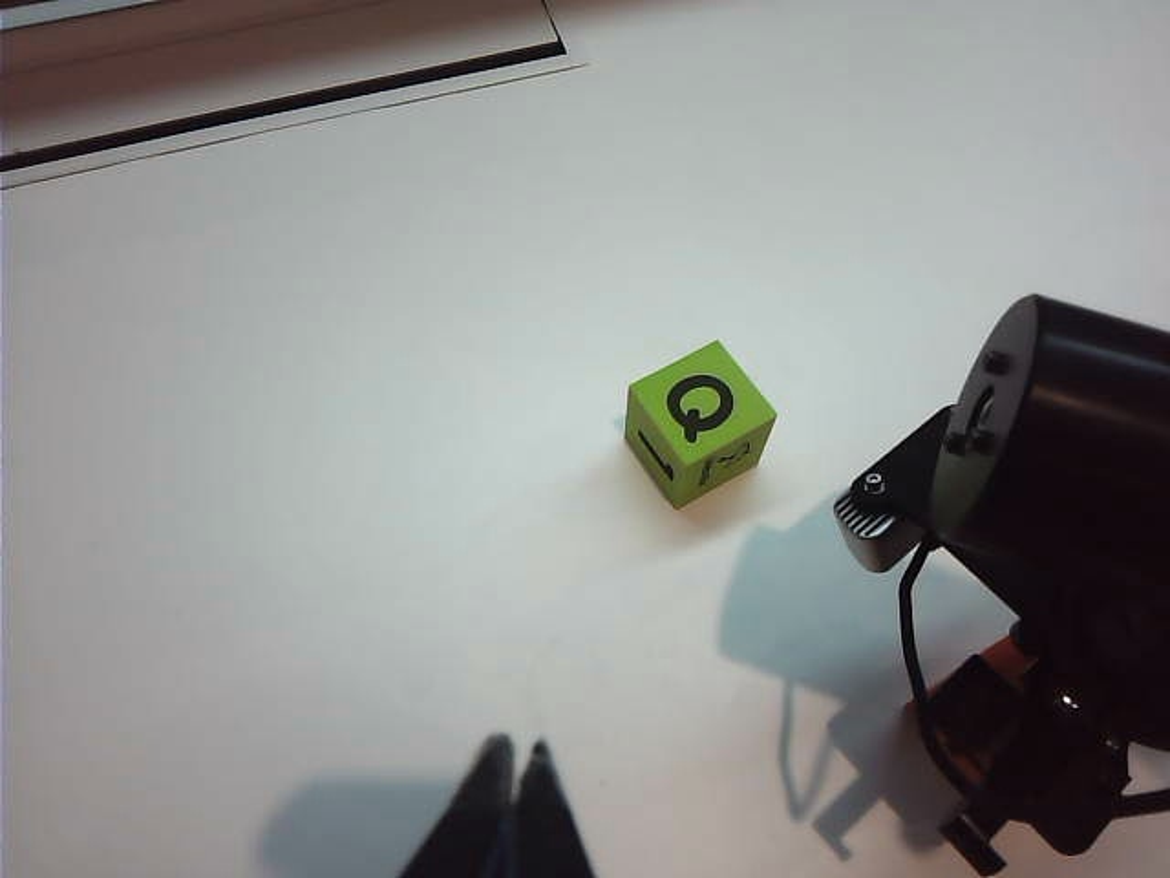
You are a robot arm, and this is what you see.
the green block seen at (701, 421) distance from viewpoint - 39 cm
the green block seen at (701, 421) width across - 7 cm
